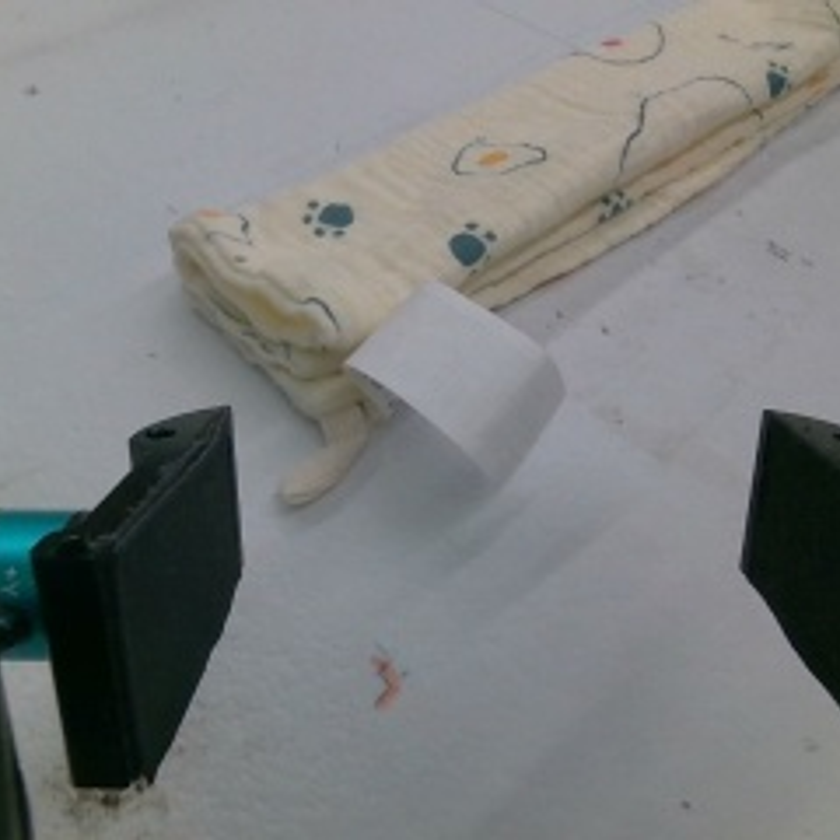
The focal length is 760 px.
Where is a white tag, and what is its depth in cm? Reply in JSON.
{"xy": [449, 362], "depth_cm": 16.8}
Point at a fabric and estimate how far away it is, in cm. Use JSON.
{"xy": [495, 201], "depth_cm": 21.6}
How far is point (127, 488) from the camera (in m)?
0.081
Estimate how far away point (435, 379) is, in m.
0.167
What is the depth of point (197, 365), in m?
0.210
